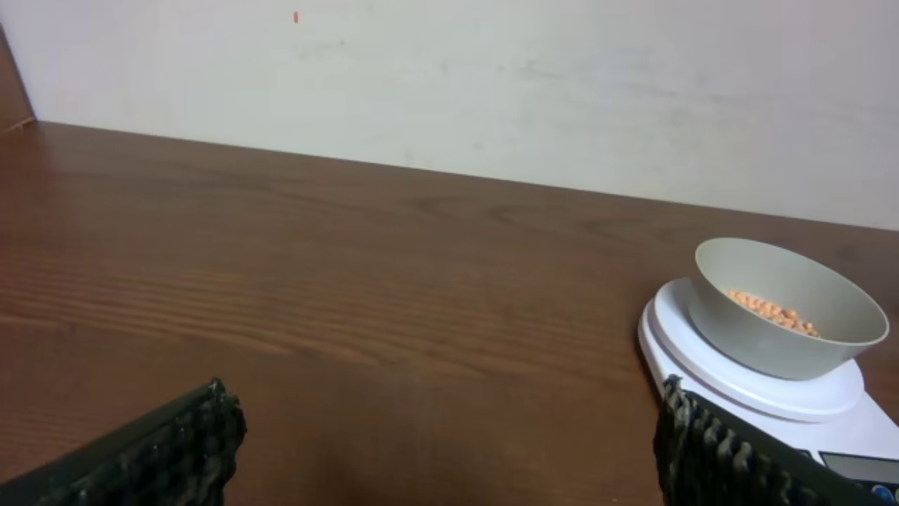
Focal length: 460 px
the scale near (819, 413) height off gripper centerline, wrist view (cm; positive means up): -14
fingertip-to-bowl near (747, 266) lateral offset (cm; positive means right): 24
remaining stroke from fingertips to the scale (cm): 14
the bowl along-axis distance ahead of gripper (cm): 25
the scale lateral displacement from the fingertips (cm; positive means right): 23
